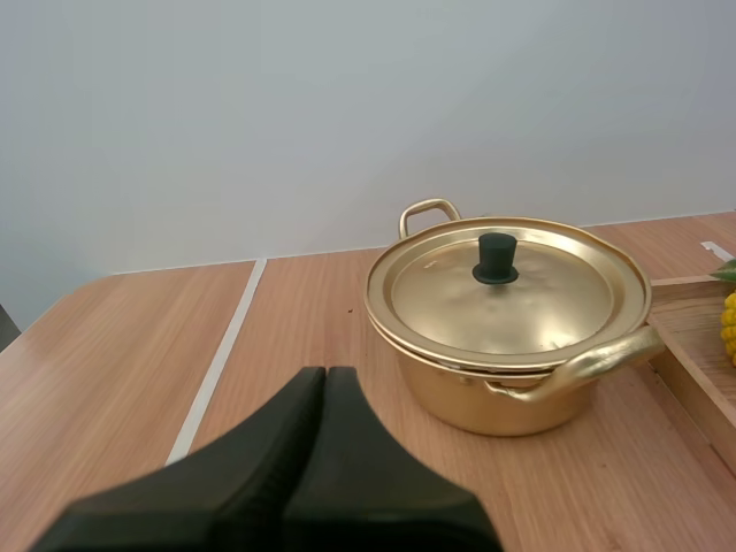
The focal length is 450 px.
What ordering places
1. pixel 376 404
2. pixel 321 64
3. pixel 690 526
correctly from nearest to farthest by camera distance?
1. pixel 690 526
2. pixel 376 404
3. pixel 321 64

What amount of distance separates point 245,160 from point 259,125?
0.04 metres

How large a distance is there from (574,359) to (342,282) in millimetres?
278

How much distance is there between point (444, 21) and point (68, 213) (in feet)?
1.42

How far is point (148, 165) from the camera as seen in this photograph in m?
0.45

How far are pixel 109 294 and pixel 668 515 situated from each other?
516 millimetres

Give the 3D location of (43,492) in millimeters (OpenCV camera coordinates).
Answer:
(-204, 135, 271)

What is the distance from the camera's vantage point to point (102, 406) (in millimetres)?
332

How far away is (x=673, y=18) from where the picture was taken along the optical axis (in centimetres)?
38.0

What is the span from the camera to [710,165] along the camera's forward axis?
44.8cm

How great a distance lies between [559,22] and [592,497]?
0.37 metres

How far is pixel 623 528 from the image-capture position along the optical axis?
21.4 cm

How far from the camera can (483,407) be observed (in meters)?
0.25

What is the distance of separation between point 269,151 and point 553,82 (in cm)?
27.7

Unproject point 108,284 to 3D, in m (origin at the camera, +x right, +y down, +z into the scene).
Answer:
(-0.304, 0.013, 0.503)

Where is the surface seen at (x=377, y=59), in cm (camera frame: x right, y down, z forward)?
(0.2, -19.2, 39.9)

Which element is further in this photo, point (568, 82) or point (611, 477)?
point (568, 82)

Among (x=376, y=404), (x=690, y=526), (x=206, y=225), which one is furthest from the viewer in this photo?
(x=206, y=225)

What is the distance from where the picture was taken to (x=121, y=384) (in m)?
0.35

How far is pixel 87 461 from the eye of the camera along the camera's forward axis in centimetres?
28.8

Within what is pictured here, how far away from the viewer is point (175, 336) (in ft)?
1.31

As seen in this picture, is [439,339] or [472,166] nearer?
[439,339]

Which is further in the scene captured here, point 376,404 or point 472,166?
point 472,166
